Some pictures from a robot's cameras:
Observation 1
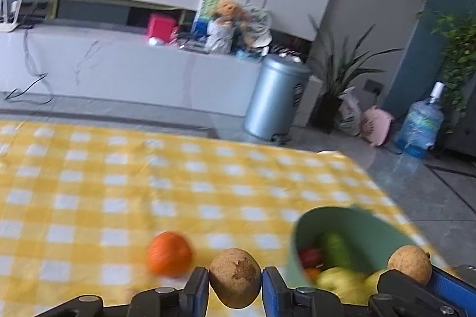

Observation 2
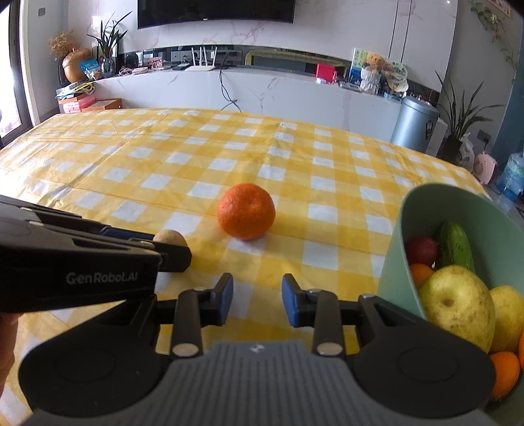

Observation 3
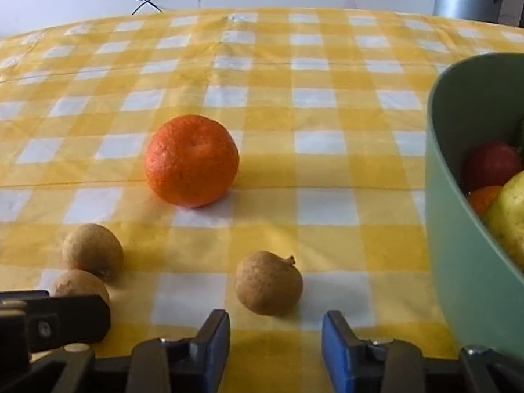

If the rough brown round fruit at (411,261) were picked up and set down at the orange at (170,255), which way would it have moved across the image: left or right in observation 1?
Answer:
left
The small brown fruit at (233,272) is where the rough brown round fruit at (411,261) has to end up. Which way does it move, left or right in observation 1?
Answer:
left
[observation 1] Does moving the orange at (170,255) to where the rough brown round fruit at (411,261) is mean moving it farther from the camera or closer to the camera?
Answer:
closer
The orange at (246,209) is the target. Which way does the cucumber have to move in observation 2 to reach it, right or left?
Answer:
left
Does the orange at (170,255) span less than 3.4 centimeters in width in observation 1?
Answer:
no
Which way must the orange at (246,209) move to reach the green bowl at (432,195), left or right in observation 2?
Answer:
right
